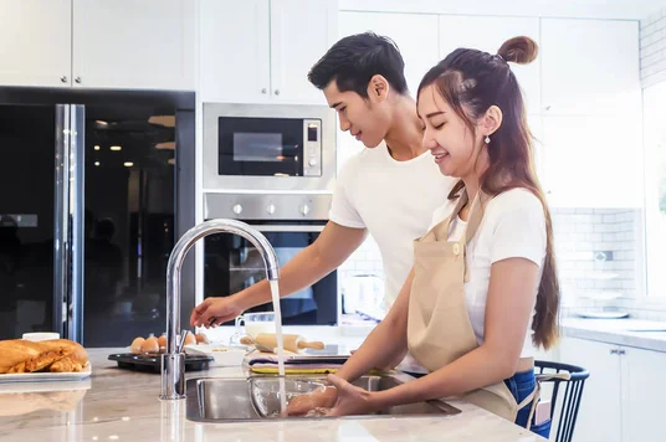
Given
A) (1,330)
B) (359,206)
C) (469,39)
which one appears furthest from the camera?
(469,39)

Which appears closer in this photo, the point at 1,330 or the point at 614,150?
the point at 1,330

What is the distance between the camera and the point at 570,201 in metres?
4.40

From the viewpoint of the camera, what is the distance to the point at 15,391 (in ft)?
4.88

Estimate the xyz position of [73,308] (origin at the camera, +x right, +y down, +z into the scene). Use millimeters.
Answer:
(-1096, 371, 3344)

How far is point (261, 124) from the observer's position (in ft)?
12.2

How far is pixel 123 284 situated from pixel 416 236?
6.23 feet

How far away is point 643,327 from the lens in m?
3.94

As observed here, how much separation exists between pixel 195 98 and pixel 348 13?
1.12 metres

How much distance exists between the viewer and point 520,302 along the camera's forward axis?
51.5 inches

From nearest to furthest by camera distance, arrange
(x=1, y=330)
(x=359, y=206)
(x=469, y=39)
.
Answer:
(x=359, y=206)
(x=1, y=330)
(x=469, y=39)

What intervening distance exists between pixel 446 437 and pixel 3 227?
2.81 metres

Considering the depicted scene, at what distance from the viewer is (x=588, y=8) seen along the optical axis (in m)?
4.32

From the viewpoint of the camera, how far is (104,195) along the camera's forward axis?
3.43 metres

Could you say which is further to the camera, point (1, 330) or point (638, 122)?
point (638, 122)

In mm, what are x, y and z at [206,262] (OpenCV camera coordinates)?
(-574, 189, 3594)

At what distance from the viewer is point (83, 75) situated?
3520 mm

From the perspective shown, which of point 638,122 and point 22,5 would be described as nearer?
point 22,5

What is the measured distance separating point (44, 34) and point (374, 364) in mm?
2601

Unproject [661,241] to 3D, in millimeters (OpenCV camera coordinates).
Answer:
(1855, 116, 4461)

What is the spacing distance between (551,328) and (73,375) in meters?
0.95

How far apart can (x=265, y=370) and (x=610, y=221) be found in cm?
365

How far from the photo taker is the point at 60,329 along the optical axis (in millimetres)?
3330
